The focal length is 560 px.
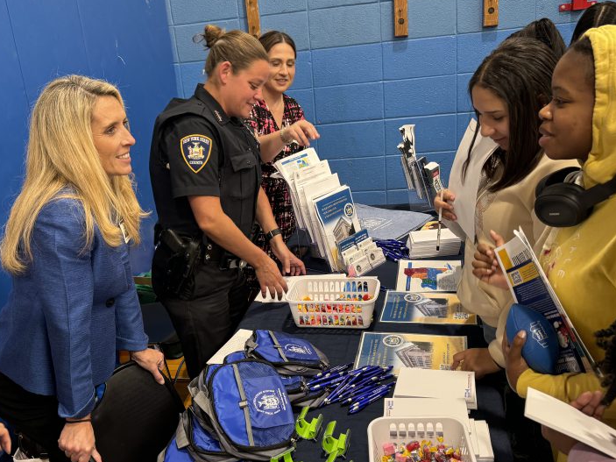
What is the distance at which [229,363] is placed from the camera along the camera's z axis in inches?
59.7

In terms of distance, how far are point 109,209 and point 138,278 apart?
1.99m

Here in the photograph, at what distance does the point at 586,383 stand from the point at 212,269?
1.43 meters

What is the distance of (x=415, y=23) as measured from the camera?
13.0 feet

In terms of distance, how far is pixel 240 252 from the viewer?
218 cm

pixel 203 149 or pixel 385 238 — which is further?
pixel 385 238

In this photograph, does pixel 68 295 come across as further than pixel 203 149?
No

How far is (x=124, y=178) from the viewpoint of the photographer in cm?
179

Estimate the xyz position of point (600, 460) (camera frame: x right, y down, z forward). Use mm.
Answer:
(455, 359, 898)

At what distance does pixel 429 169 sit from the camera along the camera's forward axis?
2413 mm

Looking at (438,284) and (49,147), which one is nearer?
(49,147)

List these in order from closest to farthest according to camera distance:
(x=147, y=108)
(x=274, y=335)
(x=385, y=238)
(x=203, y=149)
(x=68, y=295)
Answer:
(x=68, y=295) < (x=274, y=335) < (x=203, y=149) < (x=385, y=238) < (x=147, y=108)

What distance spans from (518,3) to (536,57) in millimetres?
2463

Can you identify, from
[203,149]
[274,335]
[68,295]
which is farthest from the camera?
[203,149]

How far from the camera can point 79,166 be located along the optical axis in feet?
4.95

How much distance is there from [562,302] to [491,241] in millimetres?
515

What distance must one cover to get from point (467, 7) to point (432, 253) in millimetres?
2091

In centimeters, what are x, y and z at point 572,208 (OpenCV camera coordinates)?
(55, -5, 123)

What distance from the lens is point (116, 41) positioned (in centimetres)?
352

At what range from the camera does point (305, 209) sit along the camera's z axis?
7.55 feet

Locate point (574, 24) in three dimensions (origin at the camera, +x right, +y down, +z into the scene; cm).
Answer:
(170, -132, 383)

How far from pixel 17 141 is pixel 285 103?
4.73 feet

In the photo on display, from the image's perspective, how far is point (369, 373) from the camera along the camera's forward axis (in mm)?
1647
